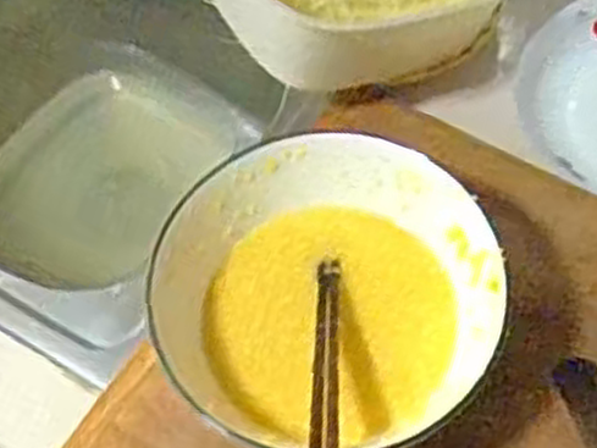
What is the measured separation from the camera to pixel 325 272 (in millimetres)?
559

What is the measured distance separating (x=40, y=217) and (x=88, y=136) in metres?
0.09

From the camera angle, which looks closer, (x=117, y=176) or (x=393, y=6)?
(x=393, y=6)

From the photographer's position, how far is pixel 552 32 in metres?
0.67

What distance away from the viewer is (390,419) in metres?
0.52

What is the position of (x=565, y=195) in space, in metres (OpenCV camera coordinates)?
(0.177, -0.019, 0.613)

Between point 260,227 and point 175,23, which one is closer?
point 260,227

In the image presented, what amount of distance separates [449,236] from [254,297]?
0.12 m

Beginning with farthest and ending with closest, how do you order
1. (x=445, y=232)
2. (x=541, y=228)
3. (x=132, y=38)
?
1. (x=132, y=38)
2. (x=541, y=228)
3. (x=445, y=232)

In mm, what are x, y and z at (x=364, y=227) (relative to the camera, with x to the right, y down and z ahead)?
(41, 2, 574)

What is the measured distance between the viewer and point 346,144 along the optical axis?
54.8 centimetres

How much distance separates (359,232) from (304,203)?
0.04m

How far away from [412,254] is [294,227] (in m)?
0.07

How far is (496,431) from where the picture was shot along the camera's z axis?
1.776 feet

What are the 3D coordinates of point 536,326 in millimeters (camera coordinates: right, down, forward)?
(145, 62, 563)

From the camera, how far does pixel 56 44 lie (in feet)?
2.75

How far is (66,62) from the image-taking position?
851 millimetres

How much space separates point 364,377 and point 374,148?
13.3 centimetres

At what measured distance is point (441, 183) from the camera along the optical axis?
0.53 meters

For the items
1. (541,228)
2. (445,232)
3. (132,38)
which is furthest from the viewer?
(132,38)

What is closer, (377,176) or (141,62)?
(377,176)

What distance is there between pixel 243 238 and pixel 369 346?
100mm

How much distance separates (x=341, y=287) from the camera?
0.56 metres
